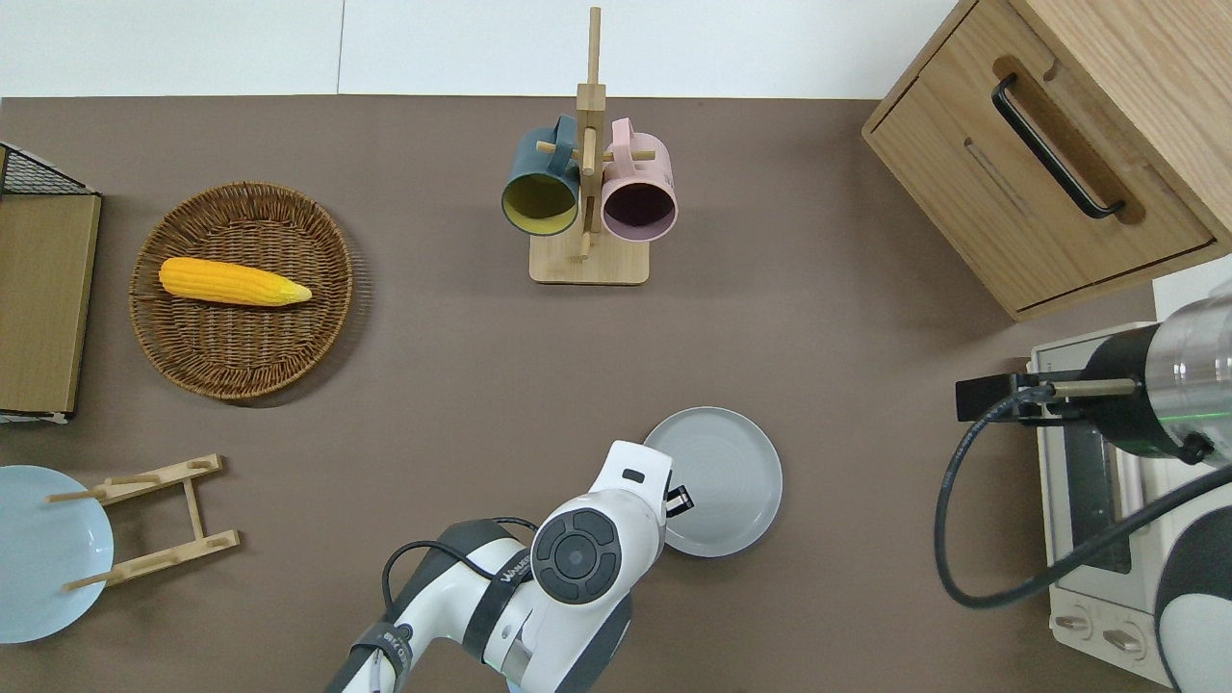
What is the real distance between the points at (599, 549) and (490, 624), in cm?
12.2
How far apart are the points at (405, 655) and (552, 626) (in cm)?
11.1
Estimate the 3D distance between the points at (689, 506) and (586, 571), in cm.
26.7
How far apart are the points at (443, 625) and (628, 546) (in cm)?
17.4
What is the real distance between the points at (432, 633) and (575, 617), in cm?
12.5
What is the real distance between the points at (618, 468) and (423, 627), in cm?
22.9
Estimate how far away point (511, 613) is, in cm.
54.5
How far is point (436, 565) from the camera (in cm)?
55.9
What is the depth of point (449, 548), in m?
0.569
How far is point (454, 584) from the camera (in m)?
0.553
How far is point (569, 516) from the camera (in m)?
0.522
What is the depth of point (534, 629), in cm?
52.8
